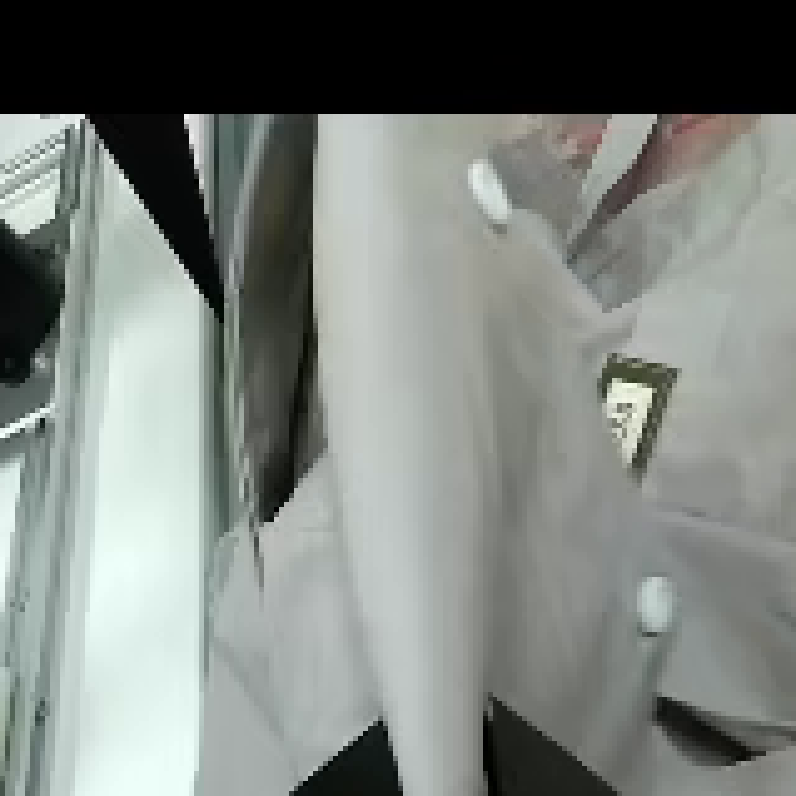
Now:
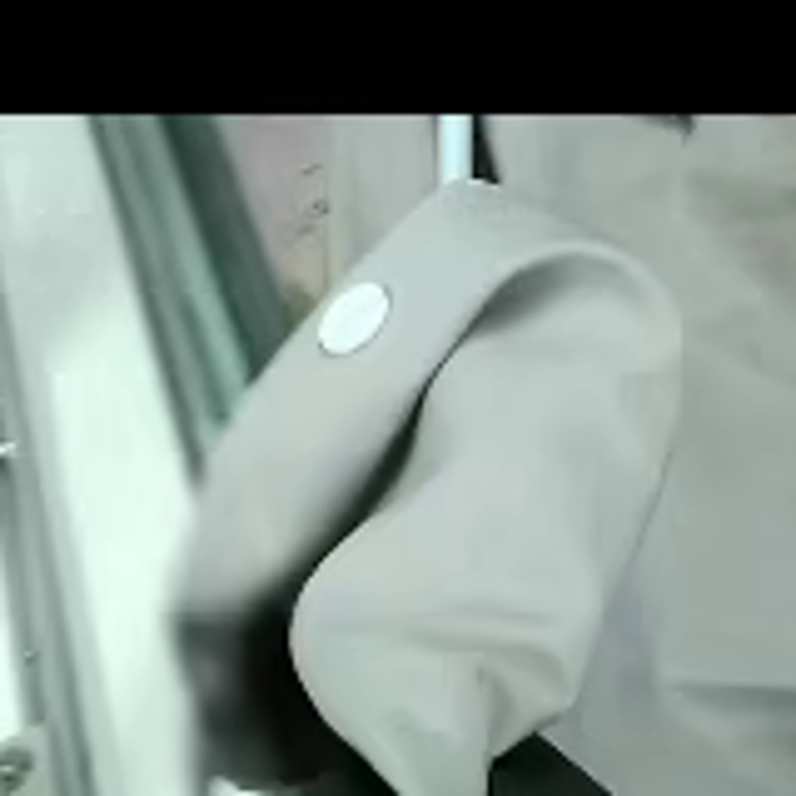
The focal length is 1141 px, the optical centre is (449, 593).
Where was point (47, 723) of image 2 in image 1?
[13, 668]
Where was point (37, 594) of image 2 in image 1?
[41, 548]
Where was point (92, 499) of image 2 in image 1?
[112, 466]
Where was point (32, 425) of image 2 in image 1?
[79, 395]
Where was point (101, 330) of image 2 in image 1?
[160, 313]
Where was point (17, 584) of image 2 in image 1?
[28, 538]
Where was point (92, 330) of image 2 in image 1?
[152, 313]
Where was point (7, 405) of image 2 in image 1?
[62, 375]
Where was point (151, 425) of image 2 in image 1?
[179, 400]
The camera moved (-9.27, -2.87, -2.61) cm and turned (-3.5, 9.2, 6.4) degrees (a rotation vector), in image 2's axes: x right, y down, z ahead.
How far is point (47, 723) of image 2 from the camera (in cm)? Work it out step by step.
Same point in image 1: (13, 668)
Lens distortion: small
Without the rotation = (13, 668) rotated by (3.5, -9.2, -6.4) degrees = (-202, 664)
Shift in x = -202 − 47 = -249 px
Pixels from centre = -202 − 449 = -651 px
Depth = (focal length × move right − pixels from centre × move ahead) ÷ shift = (1141 × (-9.27) − (-651) × (-2.61)) ÷ (-249) = (-10577.07 − 1699.11) ÷ (-249) = -12276.18 ÷ (-249) = 49.3 cm
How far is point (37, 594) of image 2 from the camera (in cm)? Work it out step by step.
Same point in image 1: (41, 548)
Lens distortion: small
Without the rotation = (41, 548) rotated by (3.5, -9.2, -6.4) degrees = (-189, 532)
Shift in x = -189 − 37 = -226 px
Pixels from centre = -189 − 449 = -638 px
Depth = (focal length × move right − pixels from centre × move ahead) ÷ shift = (1141 × (-9.27) − (-638) × (-2.61)) ÷ (-226) = (-10577.07 − 1665.18) ÷ (-226) = -12242.25 ÷ (-226) = 54.2 cm
